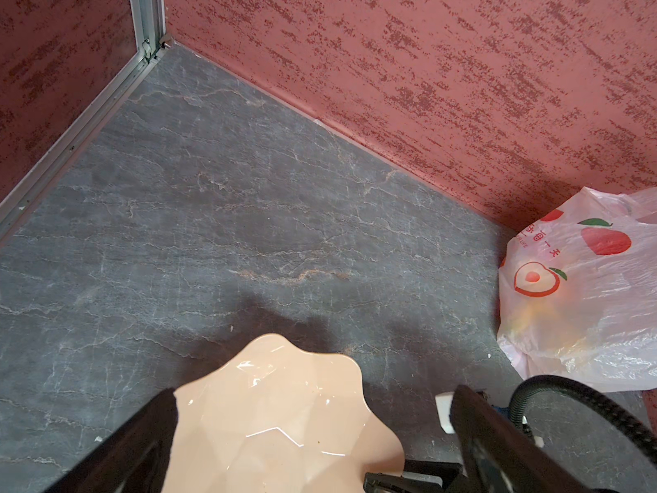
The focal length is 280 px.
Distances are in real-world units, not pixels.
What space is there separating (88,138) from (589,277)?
73.8 cm

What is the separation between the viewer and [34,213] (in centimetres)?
27.6

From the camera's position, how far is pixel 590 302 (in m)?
0.440

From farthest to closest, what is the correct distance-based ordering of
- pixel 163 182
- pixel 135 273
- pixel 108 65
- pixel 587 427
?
pixel 587 427
pixel 108 65
pixel 163 182
pixel 135 273

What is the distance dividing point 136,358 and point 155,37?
0.456m

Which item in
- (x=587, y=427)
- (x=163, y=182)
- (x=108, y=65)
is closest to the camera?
(x=163, y=182)

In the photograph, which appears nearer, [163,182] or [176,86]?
[163,182]

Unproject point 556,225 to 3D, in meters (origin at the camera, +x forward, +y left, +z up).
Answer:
(0.490, -0.385, 0.034)

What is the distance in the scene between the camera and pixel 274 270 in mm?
373

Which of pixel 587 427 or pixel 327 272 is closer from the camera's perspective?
pixel 327 272

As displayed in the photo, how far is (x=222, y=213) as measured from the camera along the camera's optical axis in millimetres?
368

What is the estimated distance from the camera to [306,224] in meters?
0.420

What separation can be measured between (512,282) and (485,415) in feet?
1.810

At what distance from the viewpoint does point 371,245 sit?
0.461m

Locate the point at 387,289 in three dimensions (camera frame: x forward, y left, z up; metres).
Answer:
(0.443, -0.091, -0.063)

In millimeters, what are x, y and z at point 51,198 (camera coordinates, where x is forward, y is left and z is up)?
(287, 303, 49)

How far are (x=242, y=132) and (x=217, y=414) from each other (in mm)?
360

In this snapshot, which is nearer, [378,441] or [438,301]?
[378,441]

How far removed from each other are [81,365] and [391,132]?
1.787 ft

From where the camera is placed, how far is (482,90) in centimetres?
43.7

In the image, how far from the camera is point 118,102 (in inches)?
14.30

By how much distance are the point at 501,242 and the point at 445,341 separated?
0.961ft

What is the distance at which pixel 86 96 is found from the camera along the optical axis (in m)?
0.373
